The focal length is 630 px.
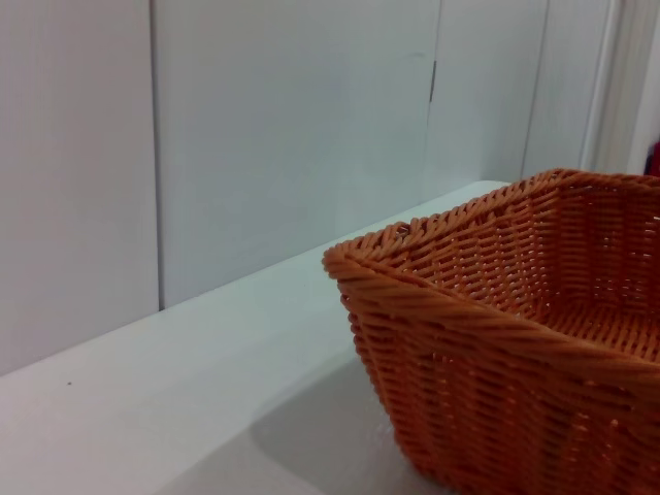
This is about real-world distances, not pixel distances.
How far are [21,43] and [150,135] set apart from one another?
4.43 inches

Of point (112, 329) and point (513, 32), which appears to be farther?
point (513, 32)

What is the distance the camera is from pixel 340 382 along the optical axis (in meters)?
0.46

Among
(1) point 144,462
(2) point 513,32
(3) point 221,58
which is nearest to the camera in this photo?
(1) point 144,462

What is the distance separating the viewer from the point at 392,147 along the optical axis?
0.75 meters

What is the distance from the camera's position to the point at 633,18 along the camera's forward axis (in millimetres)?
1123

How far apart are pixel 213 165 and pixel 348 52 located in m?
0.20

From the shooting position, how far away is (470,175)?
0.93 m

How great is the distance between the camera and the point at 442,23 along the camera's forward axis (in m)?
0.75

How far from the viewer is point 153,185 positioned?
1.619ft

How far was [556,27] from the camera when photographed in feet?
3.28

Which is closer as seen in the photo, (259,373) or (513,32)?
(259,373)

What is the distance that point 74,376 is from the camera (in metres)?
0.45

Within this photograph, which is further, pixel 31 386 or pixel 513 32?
pixel 513 32

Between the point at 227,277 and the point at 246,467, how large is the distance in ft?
0.82

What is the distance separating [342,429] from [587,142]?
1.00m

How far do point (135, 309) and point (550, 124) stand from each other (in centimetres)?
83.7

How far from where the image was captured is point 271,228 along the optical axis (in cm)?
62.1

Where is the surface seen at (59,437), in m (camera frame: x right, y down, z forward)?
(-0.160, 0.114, 0.386)

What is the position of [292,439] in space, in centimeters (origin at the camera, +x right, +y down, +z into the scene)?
(-1.9, 11.9, 39.7)

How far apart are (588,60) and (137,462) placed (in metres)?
1.06

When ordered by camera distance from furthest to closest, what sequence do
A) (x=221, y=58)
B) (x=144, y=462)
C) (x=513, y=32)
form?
(x=513, y=32) → (x=221, y=58) → (x=144, y=462)

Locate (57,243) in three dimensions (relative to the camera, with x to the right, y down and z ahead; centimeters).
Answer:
(-18.7, -0.4, 44.5)
